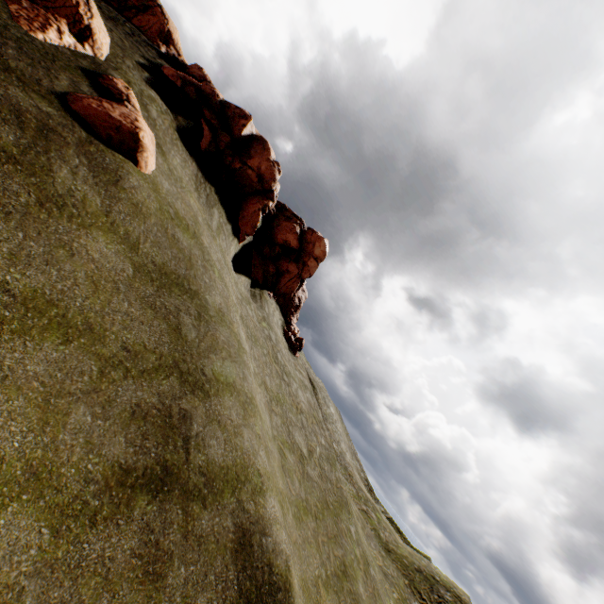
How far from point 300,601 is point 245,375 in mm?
8445

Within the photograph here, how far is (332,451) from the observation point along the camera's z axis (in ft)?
82.8

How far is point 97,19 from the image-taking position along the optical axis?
43.5 ft

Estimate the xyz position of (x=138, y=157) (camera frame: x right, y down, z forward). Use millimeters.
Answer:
(-6078, -5378, 11211)

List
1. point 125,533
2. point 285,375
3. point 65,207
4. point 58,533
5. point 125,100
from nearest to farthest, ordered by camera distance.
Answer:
point 58,533 → point 125,533 → point 65,207 → point 125,100 → point 285,375

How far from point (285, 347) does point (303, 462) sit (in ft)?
34.4

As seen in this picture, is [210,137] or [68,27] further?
[210,137]

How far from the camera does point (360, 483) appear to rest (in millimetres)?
43688

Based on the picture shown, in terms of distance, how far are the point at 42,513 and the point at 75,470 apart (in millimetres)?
875

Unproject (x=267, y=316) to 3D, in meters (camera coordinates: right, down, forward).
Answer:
(-2.96, 1.26, 25.95)

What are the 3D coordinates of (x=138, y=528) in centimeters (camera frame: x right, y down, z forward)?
(-374, 516, 690)

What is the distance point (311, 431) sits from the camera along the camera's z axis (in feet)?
76.8

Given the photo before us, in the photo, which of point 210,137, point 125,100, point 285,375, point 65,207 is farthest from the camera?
point 285,375

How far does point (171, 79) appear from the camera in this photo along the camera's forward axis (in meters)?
18.6

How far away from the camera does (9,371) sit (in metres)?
5.98

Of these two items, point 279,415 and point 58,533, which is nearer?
point 58,533

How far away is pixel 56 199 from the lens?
8.05 meters

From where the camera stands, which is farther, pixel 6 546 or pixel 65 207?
pixel 65 207

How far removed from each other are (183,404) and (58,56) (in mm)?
13400

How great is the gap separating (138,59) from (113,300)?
15.9m

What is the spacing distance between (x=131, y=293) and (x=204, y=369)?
3.66 metres

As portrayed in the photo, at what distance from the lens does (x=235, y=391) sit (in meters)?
12.3

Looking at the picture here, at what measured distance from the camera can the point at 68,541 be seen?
5770 mm
